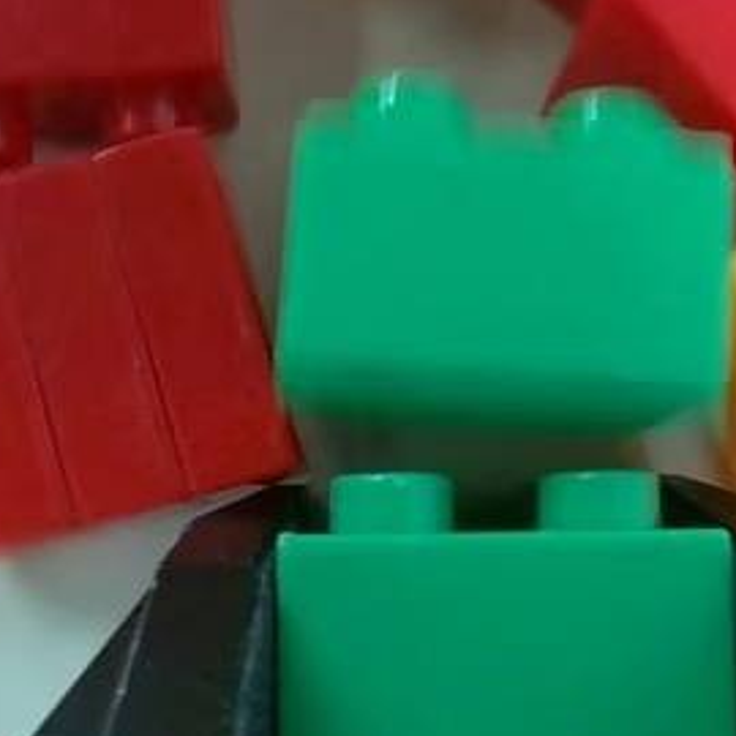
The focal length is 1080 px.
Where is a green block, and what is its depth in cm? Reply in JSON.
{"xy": [541, 669], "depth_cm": 7.4}
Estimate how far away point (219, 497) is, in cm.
10.1
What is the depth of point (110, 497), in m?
0.087
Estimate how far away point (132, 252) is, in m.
0.090
